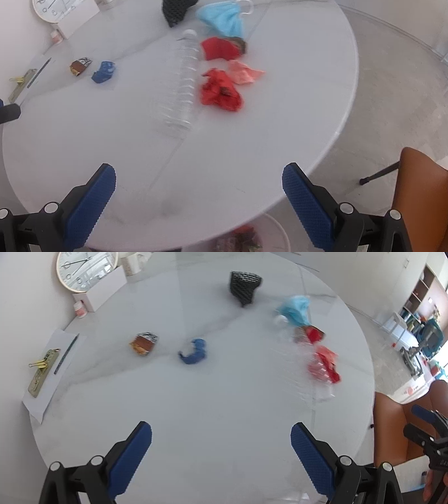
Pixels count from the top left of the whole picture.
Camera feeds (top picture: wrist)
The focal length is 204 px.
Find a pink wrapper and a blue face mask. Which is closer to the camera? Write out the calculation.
Pink wrapper: pixel (243, 72), depth: about 33.3 cm
Blue face mask: pixel (222, 16), depth: about 38.1 cm
Comparison: 33.3 < 38.1
Closer: pink wrapper
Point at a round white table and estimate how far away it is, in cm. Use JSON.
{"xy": [297, 122], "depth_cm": 28.4}
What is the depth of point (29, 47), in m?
0.61
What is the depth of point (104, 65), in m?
0.42
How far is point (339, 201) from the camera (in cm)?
77.0
